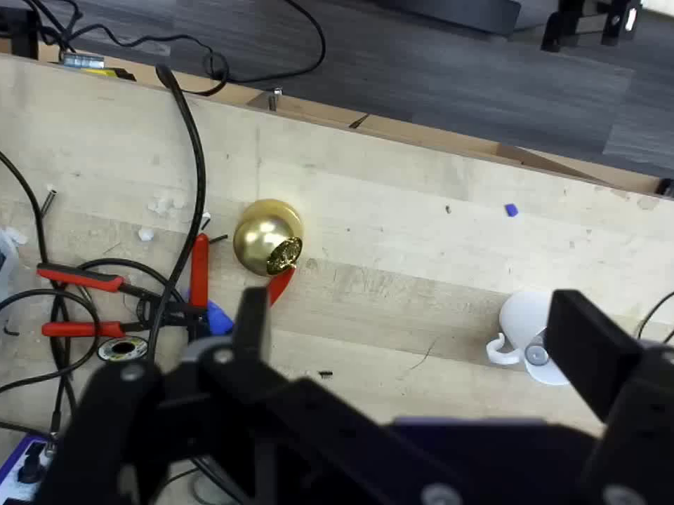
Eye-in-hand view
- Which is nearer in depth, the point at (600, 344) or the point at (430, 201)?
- the point at (600, 344)
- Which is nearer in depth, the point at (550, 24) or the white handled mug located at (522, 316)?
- the white handled mug located at (522, 316)
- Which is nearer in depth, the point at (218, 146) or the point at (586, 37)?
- the point at (218, 146)
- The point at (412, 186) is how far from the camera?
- ~52.9 cm
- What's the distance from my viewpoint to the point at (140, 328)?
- ~54.5 cm
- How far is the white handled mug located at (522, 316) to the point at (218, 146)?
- ~35.9 cm
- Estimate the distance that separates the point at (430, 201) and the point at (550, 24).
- ~95.1 cm
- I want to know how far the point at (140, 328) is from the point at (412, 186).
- ~32.5 cm
